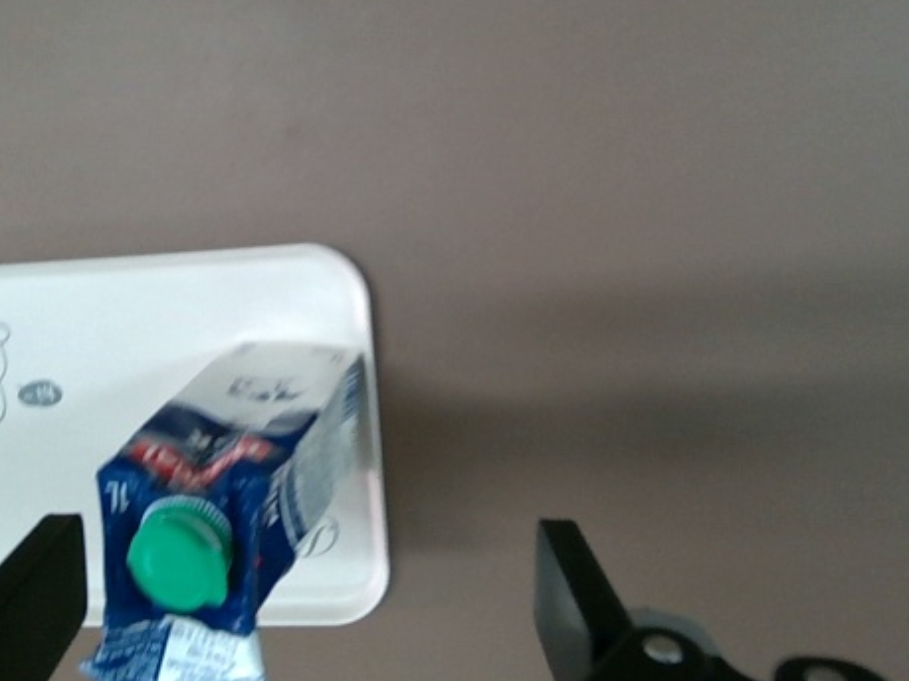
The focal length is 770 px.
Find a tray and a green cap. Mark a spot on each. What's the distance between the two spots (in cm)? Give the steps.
Tray: at (76, 345), depth ≈ 45.1 cm
Green cap: at (181, 545), depth ≈ 23.9 cm
Offset across the image ≈ 12.1 cm
Depth offset = 45.1 − 23.9 = 21.2 cm
Distance = √(offset across the image² + depth offset²) = √(12.1² + 21.2²) = 24.4 cm
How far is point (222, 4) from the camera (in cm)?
41.9
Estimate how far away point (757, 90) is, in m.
0.390
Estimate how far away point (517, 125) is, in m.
0.407
